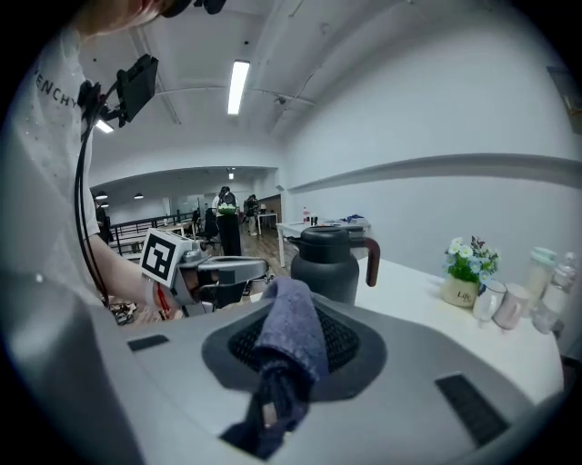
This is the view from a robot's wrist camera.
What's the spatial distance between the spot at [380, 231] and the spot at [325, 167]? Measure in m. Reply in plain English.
The spot at [325, 167] lies at a distance from the spot at [380, 231] of about 1.45 meters.
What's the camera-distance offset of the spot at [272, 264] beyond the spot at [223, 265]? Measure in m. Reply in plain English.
From the camera, the spot at [272, 264] is more distant than the spot at [223, 265] by 2.28 meters.
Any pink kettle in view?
no
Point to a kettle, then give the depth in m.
[323, 259], 0.22 meters
